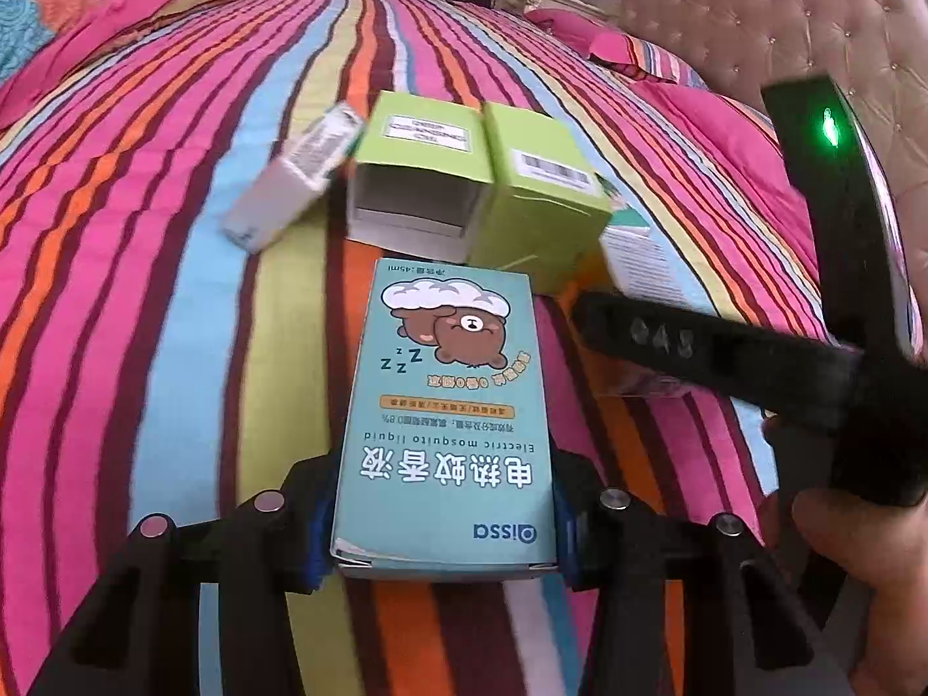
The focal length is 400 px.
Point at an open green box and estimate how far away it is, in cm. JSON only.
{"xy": [415, 167], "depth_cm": 14.4}
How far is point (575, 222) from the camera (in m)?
0.15
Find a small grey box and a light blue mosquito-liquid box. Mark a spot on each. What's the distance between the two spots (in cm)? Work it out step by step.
Small grey box: pixel (291, 180), depth ≈ 13.3 cm
Light blue mosquito-liquid box: pixel (448, 415), depth ≈ 9.2 cm
Gap in the image plane ≈ 9.4 cm
Depth gap = 13.3 - 9.2 = 4.1 cm
Distance = sqrt(gap in the image plane^2 + depth gap^2) = sqrt(9.4^2 + 4.1^2) = 10.3 cm
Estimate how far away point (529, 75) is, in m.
0.44
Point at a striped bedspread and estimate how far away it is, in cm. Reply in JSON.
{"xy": [115, 298], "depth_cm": 12.9}
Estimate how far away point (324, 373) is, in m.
0.14
